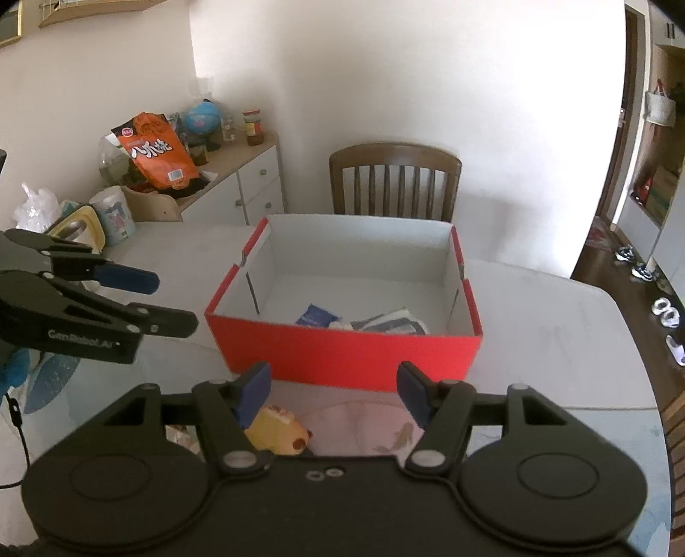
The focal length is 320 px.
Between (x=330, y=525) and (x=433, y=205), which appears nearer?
(x=330, y=525)

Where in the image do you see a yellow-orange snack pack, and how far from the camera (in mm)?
(278, 431), 282 mm

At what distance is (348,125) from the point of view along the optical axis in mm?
1037

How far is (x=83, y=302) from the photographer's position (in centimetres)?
13.1

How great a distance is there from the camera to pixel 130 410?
71mm

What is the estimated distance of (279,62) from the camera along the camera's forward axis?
3.022 feet

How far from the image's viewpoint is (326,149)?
112.2 centimetres

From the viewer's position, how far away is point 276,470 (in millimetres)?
54

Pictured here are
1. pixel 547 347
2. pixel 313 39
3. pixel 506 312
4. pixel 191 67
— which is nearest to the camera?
pixel 547 347

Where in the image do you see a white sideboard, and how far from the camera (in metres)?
[240,180], 0.947 metres

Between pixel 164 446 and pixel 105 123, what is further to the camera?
pixel 105 123

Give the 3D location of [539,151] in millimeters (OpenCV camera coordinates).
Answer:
(721, -502, 877)

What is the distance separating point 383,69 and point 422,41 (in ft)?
0.56

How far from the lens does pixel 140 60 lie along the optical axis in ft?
2.33

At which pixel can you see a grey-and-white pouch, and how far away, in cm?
[392,323], 38.9 cm

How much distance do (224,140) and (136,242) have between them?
693 millimetres

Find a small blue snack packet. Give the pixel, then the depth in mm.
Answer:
[314, 316], 432 mm

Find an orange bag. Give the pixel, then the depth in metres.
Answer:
(156, 156), 0.645 metres

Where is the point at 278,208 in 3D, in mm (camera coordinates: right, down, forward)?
(-231, -346, 1252)

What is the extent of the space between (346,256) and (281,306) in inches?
4.93

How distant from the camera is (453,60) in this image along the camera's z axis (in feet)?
2.55

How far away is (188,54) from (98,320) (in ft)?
4.36
